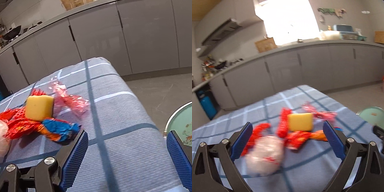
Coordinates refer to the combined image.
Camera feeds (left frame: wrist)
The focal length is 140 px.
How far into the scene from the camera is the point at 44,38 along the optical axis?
4.152 feet

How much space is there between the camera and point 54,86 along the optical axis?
12.52 inches

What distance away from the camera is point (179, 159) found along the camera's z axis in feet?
0.254

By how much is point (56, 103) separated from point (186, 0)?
1.126 m

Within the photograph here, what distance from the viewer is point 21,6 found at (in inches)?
65.33

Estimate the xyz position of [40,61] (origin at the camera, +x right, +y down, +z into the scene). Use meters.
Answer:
(-0.596, -0.354, 1.426)

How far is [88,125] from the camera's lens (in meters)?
0.233

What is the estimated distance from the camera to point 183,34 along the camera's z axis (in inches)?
35.61

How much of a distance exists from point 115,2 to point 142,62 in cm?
56.0

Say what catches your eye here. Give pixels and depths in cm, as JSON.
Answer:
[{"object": "orange-and-blue wrapper", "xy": [56, 128], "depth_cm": 21.6}]

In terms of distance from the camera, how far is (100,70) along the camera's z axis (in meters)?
0.419

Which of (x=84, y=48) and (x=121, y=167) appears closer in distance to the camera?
(x=121, y=167)

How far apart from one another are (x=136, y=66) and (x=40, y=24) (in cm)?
99.7

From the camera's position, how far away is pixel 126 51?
1.138 metres

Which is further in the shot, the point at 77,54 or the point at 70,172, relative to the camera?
the point at 77,54

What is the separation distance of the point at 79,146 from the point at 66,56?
1.308 metres

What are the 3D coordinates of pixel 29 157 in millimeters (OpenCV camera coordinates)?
(-120, 103, 214)

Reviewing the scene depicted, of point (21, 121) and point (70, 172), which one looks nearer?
point (70, 172)
